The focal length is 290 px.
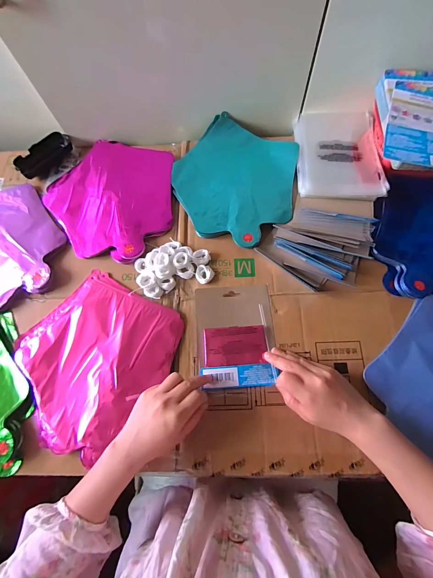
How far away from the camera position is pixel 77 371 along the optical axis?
1.380ft

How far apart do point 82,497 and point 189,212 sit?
430mm

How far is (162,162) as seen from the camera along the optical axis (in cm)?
54.5

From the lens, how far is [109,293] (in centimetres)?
45.7

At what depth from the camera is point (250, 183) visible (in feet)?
1.69

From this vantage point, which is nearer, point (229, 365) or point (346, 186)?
point (229, 365)

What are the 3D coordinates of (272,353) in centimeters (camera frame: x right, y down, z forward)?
(8.1, 9.4, 41.4)

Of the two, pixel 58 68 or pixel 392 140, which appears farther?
pixel 58 68

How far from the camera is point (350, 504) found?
55.5 centimetres

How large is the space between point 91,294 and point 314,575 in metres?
0.43

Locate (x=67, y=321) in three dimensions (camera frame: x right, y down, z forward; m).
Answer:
(-0.234, 0.051, 0.446)

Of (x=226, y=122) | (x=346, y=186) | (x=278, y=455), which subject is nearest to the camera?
(x=278, y=455)

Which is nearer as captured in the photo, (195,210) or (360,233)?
(360,233)

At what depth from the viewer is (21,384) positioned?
414mm

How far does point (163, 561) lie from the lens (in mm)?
258

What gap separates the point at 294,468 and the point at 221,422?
0.370 feet

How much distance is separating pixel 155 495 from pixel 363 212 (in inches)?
23.64

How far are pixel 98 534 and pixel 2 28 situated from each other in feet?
2.22

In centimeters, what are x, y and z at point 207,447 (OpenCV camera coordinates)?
(-1.3, 22.0, 39.7)

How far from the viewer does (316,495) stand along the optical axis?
0.42 meters

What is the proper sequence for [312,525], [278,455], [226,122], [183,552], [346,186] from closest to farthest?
[183,552]
[312,525]
[278,455]
[346,186]
[226,122]

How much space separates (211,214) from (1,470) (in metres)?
0.49

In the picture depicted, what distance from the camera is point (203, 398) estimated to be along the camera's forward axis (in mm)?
377
